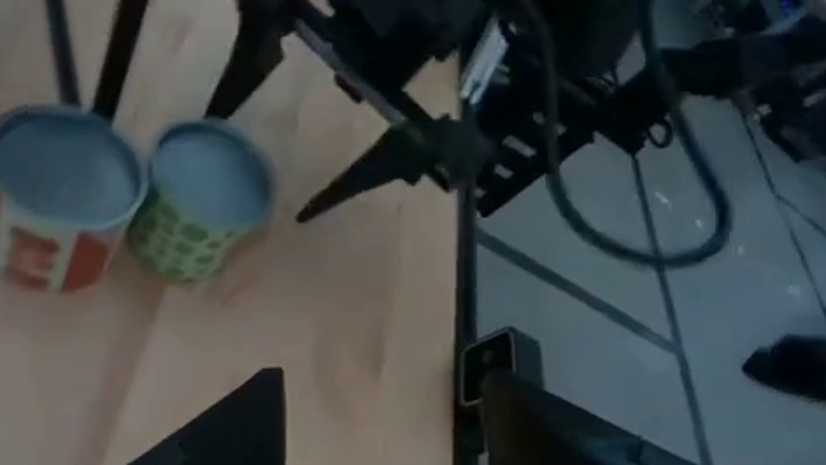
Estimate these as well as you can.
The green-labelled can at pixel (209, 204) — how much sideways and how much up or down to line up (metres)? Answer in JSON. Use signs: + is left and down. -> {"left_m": 0.07, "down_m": -0.01}
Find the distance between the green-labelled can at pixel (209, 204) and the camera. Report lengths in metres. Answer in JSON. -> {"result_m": 0.27}
